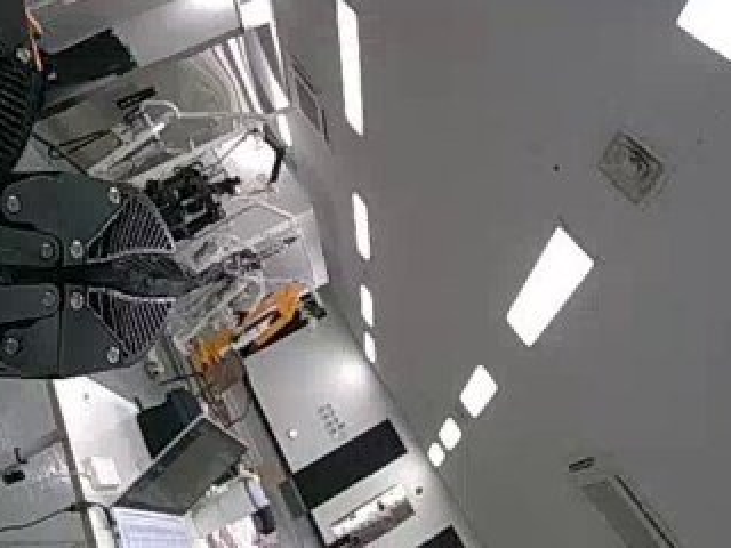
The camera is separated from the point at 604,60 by 203cm.
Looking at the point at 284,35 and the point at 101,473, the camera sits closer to the point at 101,473.
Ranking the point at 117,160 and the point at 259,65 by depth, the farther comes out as the point at 259,65.
